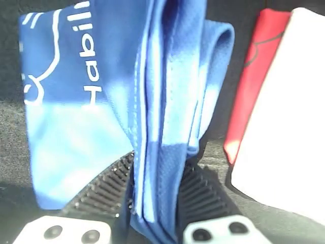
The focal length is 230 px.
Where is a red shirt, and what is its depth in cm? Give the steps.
Pixel: (256, 76)
Endpoints: (223, 148), (276, 11)
Size in the image = √((276 − 223)² + (148 − 11)²) = 147 px
Real size ≈ 12.2 cm
Depth = focal length × real size / size in the image = 230 × 12.2 / 147 = 19.1 cm
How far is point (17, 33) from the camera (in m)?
0.198
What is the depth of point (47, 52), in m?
0.176
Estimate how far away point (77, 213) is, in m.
0.085
